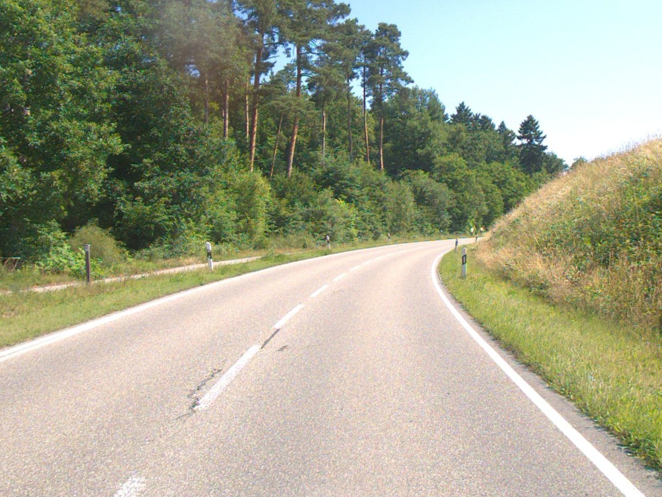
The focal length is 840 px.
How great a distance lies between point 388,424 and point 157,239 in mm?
36981

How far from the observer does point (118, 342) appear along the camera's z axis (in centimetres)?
1094

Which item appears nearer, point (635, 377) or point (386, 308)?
point (635, 377)

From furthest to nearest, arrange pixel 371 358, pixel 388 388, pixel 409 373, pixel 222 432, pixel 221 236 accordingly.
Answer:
pixel 221 236 > pixel 371 358 > pixel 409 373 > pixel 388 388 > pixel 222 432

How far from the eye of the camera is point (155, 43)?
44.6 meters

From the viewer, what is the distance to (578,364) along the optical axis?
8568 millimetres

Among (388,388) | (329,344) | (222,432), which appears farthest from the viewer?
(329,344)

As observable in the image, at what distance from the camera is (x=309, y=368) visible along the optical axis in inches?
364

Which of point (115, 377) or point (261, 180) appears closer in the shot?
point (115, 377)

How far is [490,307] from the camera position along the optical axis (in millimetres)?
14977

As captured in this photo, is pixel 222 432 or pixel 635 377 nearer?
pixel 222 432

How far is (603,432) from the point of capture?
253 inches

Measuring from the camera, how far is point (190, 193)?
42.5 metres

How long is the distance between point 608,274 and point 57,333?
381 inches

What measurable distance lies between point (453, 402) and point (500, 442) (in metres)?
1.39

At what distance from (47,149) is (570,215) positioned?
17.3 meters

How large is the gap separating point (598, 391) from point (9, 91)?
995 inches

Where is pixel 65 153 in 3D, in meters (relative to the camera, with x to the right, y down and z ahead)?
(-10.20, -3.48, 32.62)

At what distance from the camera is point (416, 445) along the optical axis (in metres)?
6.00

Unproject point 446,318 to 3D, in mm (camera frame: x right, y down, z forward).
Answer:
(1987, 1152, 14492)

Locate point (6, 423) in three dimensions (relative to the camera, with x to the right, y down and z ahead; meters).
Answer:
(-2.47, 1.27, 6.52)

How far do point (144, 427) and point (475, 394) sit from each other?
309 centimetres

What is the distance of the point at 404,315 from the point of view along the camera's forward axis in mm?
14944
